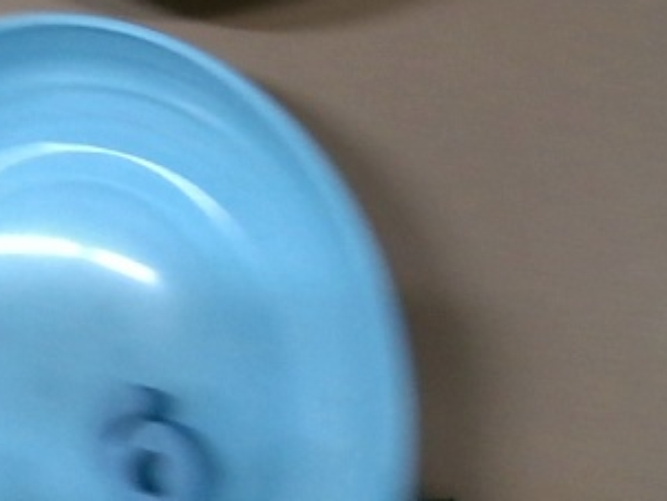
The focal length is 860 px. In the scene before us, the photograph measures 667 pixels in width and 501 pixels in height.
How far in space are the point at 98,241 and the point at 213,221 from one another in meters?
0.034

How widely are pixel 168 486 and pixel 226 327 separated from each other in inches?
1.67

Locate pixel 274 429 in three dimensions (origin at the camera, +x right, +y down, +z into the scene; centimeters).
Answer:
(-1.5, 4.3, 21.0)

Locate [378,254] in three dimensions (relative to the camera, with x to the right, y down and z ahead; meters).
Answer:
(0.010, 0.001, 0.210)

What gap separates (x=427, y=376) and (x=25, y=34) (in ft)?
0.435

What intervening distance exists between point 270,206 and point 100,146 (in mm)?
52

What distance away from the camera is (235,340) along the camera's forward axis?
8.41 inches

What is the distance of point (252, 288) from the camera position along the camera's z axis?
213 mm

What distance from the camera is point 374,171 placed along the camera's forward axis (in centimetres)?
21.5

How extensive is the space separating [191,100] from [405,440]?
0.318ft

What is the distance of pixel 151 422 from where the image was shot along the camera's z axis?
0.214 meters

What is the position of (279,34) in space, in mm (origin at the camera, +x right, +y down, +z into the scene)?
(-15, -58, 225)

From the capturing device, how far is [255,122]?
0.207 m

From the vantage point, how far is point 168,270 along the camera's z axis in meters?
0.219

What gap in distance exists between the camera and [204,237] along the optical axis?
0.711 feet

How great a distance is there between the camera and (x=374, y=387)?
7.94 inches

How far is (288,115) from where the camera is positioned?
0.722 ft
